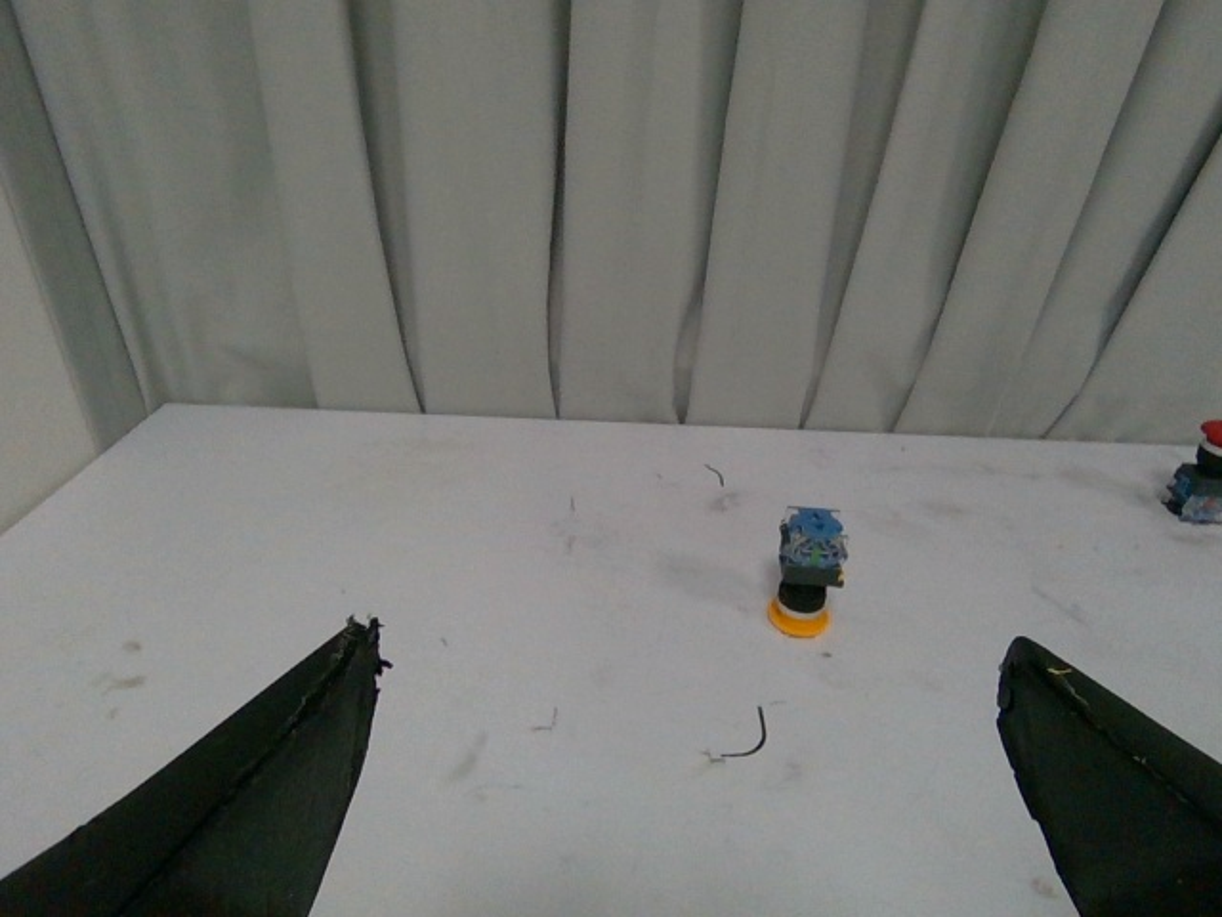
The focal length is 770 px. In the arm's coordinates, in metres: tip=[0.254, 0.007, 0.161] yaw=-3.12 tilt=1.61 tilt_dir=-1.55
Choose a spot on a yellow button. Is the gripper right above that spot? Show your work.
Yellow button: pixel (806, 570)
Spot straight below the gripper: below the image
Gap right in the image ≈ 0.115 m
Gap up in the image ≈ 0.289 m
Image right, in the arm's axes = (cos(yaw), sin(yaw)) = (cos(-3.12), sin(-3.12)) = (-1.000, -0.022)
Image up, in the arm's axes = (-sin(yaw), cos(yaw)) = (0.022, -1.000)
Move = gap right * image right + gap up * image up = 0.115 * (-1.000, -0.022) + 0.289 * (0.022, -1.000) = (-0.109, -0.292) m
New position = tip + move = (0.254, 0.007) + (-0.109, -0.292) = (0.145, -0.285) m
Distance to move = sqrt((-0.109)^2 + (-0.292)^2) = 0.312 m
Lined up (within 0.02 m)? 0.312 >= 0.02, so no
